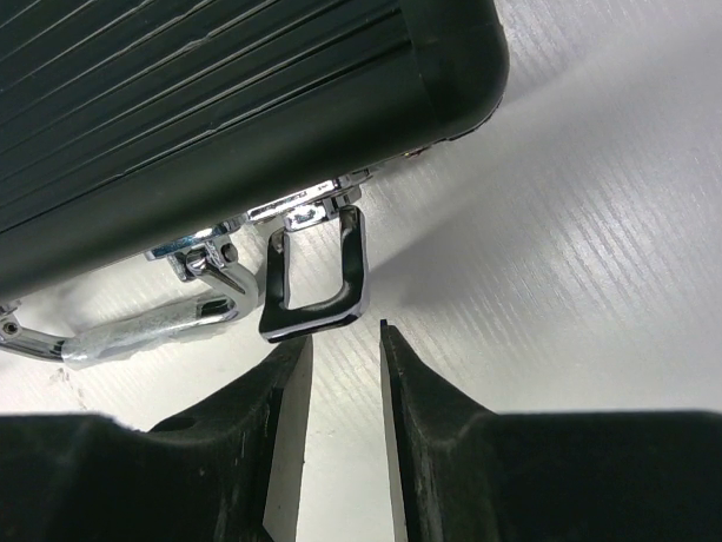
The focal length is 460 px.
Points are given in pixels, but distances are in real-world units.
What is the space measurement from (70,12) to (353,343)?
124mm

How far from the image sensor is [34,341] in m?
0.186

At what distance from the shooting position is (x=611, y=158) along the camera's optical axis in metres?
0.131

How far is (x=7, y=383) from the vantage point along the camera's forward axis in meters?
0.224

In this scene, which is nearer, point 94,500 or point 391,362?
point 94,500

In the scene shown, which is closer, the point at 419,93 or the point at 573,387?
the point at 419,93

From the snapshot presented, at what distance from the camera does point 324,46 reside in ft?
0.266

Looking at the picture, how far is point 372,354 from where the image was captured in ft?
0.557

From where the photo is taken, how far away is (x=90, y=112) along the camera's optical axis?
0.319ft

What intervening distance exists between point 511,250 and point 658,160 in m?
0.047

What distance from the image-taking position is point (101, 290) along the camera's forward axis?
0.185 meters

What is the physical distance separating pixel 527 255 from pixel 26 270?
14.0 centimetres

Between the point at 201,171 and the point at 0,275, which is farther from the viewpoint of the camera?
the point at 0,275

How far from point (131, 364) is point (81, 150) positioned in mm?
127

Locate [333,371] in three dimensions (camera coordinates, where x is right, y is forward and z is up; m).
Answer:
(-0.010, 0.176, -0.038)

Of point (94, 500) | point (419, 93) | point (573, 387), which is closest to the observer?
point (94, 500)

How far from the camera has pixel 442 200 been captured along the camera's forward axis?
0.480 feet

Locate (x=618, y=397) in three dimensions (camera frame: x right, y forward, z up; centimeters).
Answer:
(8.6, 15.3, -4.2)

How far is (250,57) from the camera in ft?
0.280

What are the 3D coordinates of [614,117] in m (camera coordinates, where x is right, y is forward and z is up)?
(0.071, 0.128, 0.043)

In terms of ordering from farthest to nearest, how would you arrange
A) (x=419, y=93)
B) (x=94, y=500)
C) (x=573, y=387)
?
(x=573, y=387) > (x=419, y=93) > (x=94, y=500)

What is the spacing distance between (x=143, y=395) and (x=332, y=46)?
0.592 feet

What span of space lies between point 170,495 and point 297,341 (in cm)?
8.1
